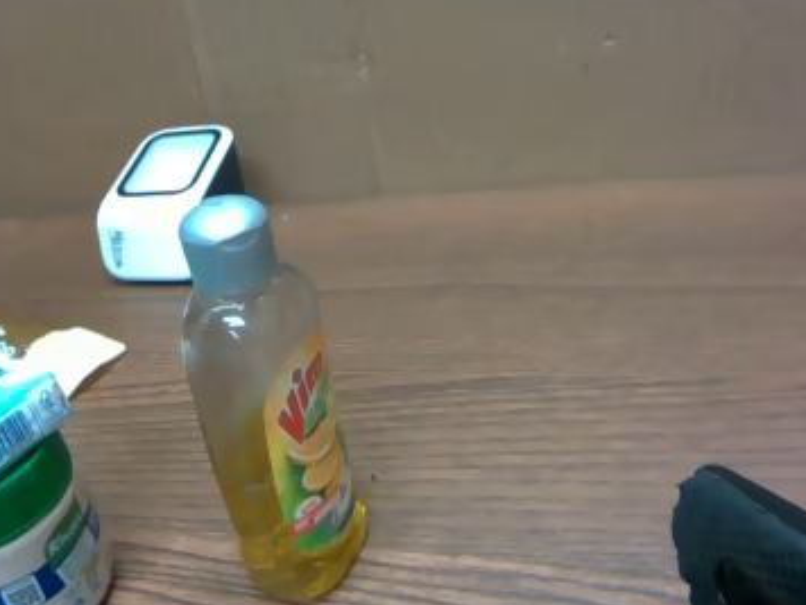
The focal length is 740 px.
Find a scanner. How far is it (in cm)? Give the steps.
Position in the image: (166, 202)
Edges: (121, 280), (217, 126)
Size in the image = √((217 - 121)² + (280 - 126)²) = 181 px
True size ≈ 14.7 cm
Depth = focal length · true size / size in the image = 740 · 14.7 / 181 = 60.1 cm
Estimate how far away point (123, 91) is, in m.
0.678
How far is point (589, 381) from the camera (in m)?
0.382
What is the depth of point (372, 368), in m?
0.428
